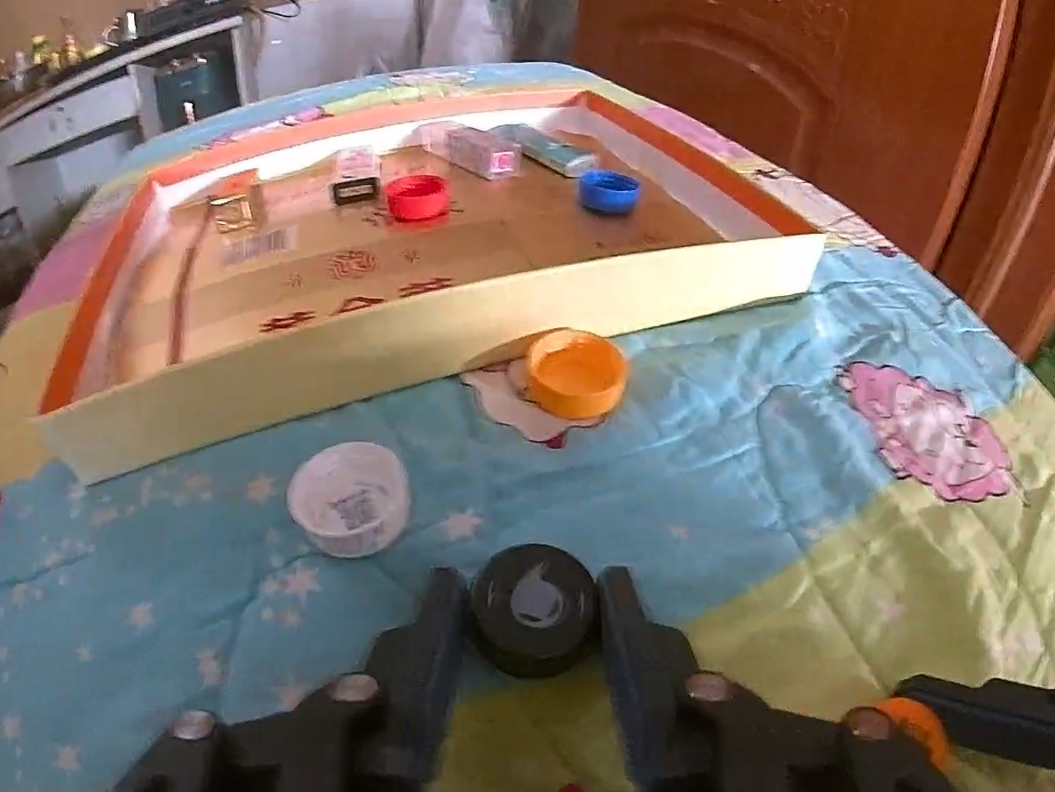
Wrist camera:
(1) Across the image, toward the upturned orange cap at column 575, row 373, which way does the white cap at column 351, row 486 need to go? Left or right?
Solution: right
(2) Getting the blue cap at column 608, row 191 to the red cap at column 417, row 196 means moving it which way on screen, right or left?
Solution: left
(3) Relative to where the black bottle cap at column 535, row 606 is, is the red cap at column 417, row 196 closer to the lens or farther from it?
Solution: farther
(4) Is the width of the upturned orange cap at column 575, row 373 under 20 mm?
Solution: no
